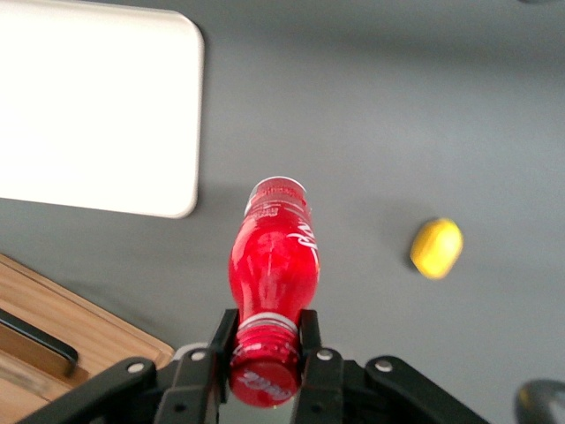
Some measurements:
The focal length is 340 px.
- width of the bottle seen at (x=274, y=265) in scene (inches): 1.5
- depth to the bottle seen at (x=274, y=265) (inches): 5.9
